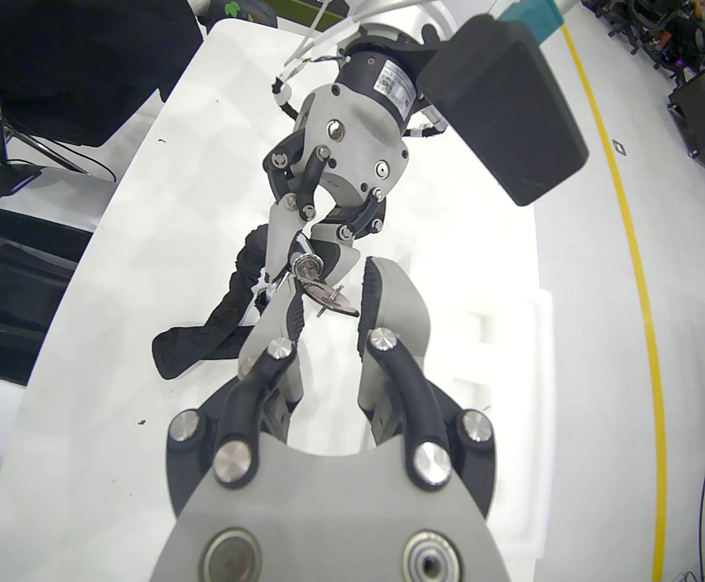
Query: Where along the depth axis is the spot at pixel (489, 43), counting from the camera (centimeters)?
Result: 7.3 cm.
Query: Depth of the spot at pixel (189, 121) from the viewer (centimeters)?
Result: 36.0 cm.
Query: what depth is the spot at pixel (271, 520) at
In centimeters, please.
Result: 4.9 cm.
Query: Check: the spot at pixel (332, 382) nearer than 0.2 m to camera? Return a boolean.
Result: False
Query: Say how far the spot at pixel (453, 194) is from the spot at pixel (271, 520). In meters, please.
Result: 0.443 m.
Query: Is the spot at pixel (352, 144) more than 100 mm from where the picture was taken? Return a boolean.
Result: True
